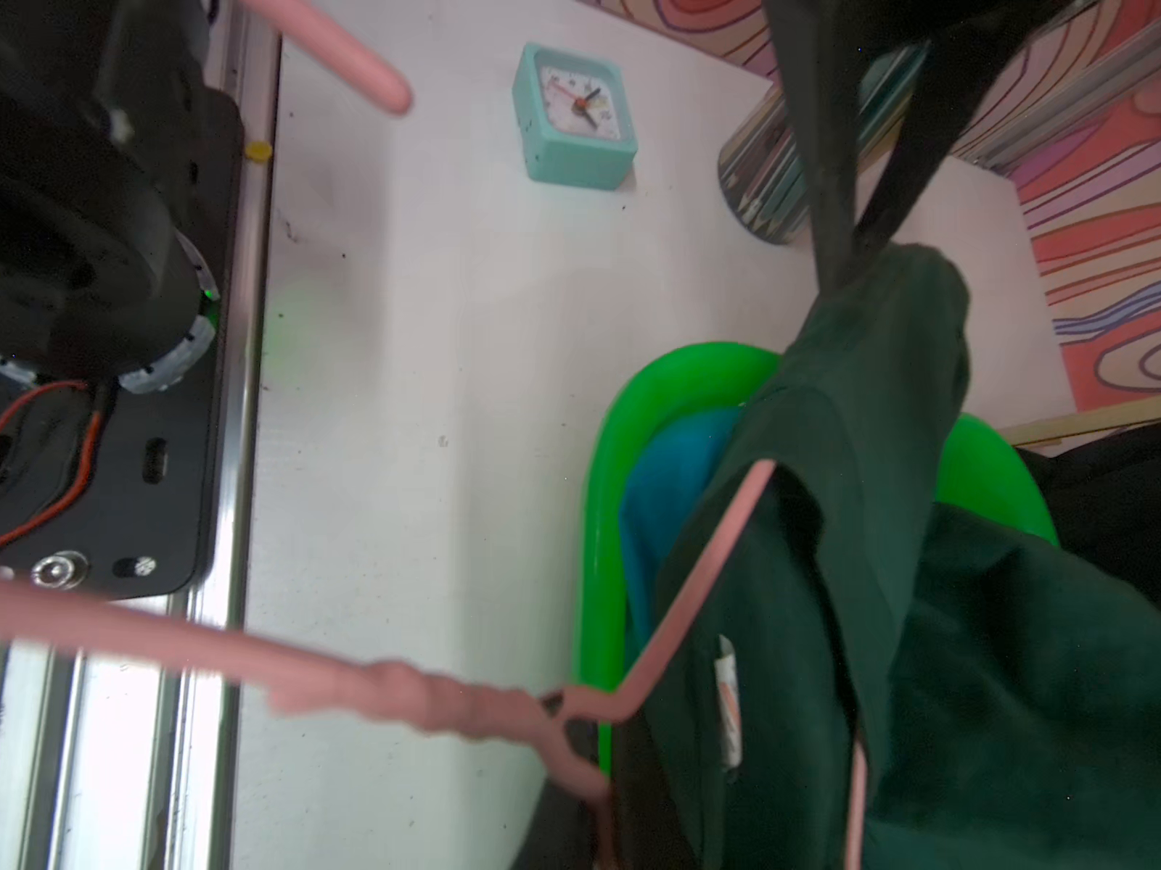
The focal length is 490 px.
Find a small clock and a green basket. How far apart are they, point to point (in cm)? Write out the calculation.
Small clock: at (568, 88), depth ≈ 27.8 cm
Green basket: at (699, 378), depth ≈ 18.5 cm
Gap across the image ≈ 17.4 cm
Depth gap = 27.8 − 18.5 = 9.3 cm
Distance = √(gap across the image² + depth gap²) = √(17.4² + 9.3²) = 19.7 cm
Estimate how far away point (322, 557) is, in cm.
20.4
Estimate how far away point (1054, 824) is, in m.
0.124
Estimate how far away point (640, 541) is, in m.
0.152
